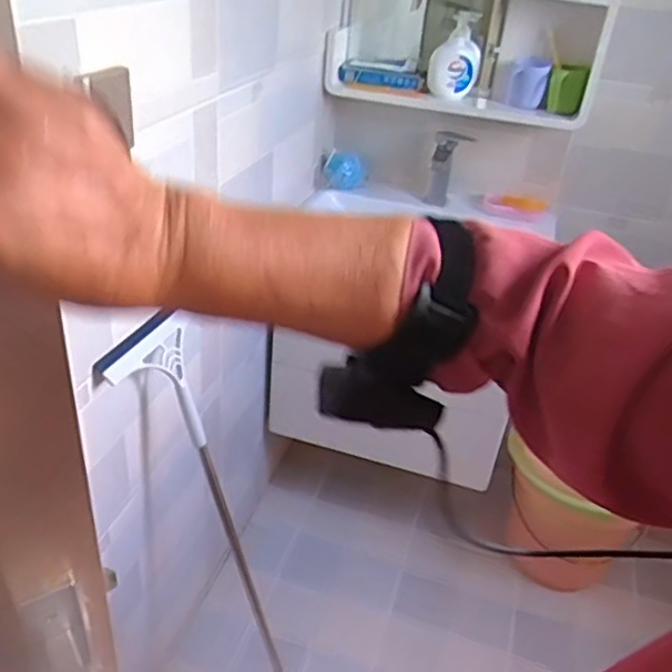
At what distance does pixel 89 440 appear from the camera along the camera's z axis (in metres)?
1.049

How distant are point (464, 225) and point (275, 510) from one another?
1.833 meters

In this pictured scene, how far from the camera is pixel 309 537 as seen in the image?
2.086 m

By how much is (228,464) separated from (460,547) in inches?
28.96

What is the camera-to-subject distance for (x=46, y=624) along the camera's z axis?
44.4 cm

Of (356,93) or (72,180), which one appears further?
(356,93)

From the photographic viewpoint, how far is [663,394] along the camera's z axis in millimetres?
275

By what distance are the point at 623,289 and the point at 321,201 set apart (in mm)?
1566

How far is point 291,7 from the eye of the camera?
1.360 meters

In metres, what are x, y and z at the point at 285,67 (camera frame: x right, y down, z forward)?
(-0.108, -0.570, 1.421)

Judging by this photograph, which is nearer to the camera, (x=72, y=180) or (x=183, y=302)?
(x=72, y=180)

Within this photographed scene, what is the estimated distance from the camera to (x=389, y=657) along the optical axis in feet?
5.579

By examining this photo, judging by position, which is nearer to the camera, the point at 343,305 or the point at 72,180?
the point at 72,180

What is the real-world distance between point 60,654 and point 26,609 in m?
0.040

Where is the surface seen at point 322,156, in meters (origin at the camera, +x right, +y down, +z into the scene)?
(-0.038, -0.483, 1.805)

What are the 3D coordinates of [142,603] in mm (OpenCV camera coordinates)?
(-403, 558, 1361)

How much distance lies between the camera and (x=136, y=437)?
1.122 m

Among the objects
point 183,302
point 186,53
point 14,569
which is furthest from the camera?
point 186,53

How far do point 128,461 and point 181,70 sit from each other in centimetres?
64.2

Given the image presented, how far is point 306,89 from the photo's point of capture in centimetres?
157.6

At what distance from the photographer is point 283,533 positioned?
6.855 feet

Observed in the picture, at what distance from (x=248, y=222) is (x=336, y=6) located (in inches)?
60.85

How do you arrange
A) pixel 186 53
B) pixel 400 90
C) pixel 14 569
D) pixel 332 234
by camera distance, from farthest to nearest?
pixel 400 90, pixel 186 53, pixel 14 569, pixel 332 234
